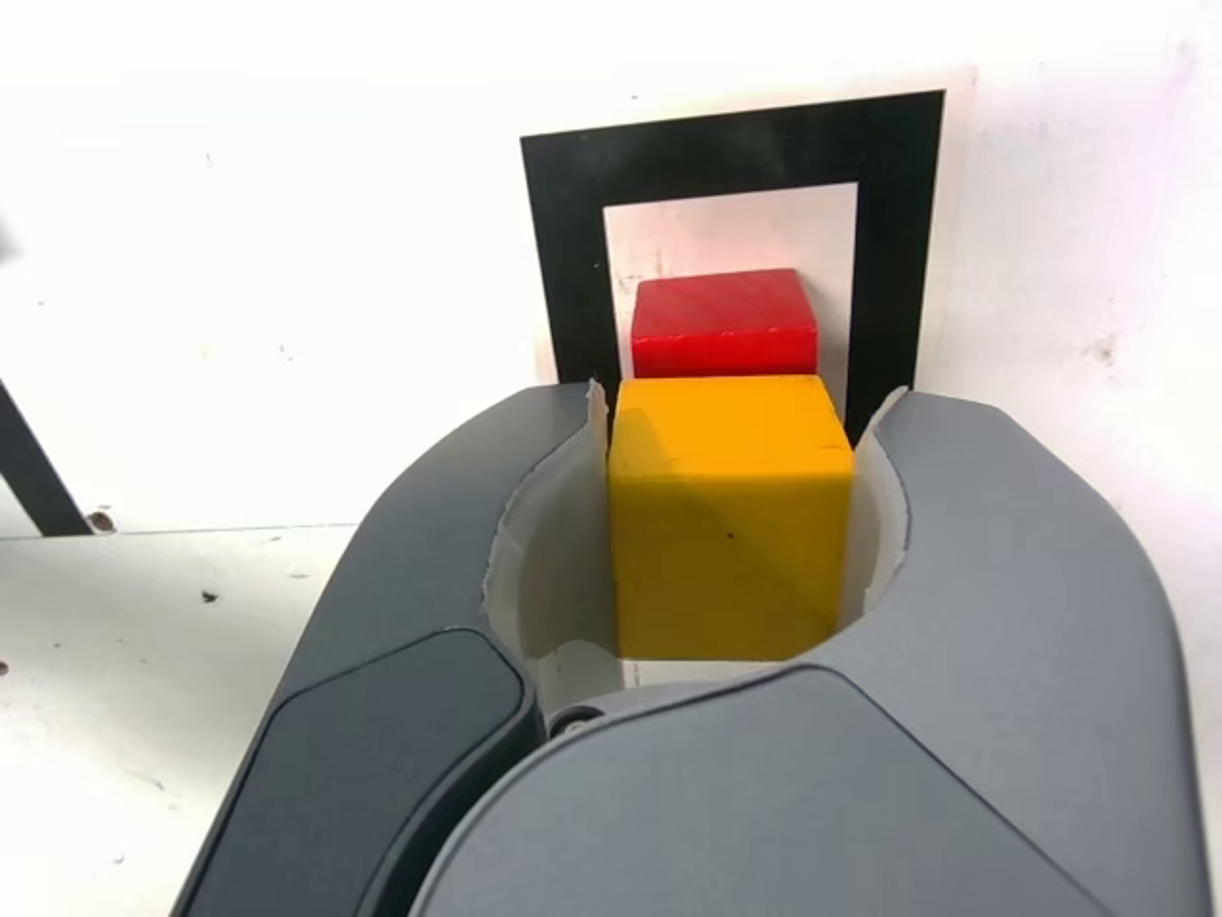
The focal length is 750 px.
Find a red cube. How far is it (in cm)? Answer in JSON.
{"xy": [745, 323], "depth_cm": 16.0}
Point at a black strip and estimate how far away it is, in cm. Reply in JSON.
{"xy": [875, 144], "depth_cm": 17.3}
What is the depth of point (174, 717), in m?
0.304
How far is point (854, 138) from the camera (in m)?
0.173
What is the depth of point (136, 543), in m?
0.255
